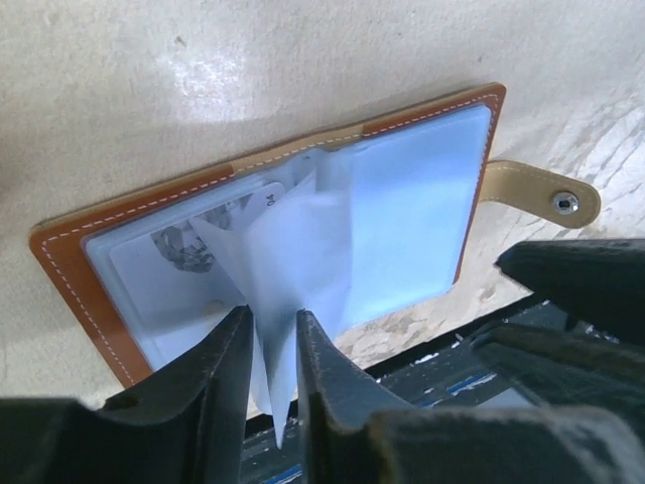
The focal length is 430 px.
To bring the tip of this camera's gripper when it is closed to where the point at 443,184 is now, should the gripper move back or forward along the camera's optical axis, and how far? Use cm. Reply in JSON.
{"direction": "forward", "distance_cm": 1.9}

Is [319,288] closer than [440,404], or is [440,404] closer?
[319,288]

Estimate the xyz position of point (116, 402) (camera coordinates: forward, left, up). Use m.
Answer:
(0.071, 0.035, -0.027)

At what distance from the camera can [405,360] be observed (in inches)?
10.75

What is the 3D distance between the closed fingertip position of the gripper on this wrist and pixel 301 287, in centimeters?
1.8

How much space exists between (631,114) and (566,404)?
0.618 feet

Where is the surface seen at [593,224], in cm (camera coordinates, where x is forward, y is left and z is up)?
(29.3, -17.7, 1.1)

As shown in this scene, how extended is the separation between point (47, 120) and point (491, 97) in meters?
0.14

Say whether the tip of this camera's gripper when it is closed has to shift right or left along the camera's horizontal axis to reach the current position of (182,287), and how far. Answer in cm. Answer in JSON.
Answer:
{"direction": "left", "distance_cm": 2.8}

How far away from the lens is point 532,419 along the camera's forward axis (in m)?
0.03

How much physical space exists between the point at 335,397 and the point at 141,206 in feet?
0.25

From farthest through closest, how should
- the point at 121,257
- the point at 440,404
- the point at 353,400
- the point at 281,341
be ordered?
the point at 440,404, the point at 281,341, the point at 121,257, the point at 353,400

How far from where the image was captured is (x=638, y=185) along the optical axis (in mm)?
289

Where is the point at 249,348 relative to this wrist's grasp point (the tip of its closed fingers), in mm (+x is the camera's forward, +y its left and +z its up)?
(-3, 8, -10)

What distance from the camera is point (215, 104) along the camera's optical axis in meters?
0.12

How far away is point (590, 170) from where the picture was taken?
24.5 centimetres

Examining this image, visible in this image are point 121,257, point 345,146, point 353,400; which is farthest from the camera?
point 345,146

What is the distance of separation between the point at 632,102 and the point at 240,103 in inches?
8.19

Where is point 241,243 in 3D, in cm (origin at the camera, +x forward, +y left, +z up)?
(13.6, 2.6, -0.1)

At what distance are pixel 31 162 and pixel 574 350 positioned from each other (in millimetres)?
133

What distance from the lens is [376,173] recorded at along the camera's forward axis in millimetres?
148

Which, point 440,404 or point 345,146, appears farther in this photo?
point 440,404

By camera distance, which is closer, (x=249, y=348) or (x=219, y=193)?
(x=219, y=193)

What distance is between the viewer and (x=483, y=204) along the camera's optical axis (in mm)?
211

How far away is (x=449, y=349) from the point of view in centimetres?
28.9

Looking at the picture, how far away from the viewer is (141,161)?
0.373ft

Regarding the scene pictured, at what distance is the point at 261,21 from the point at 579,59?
14.2 cm
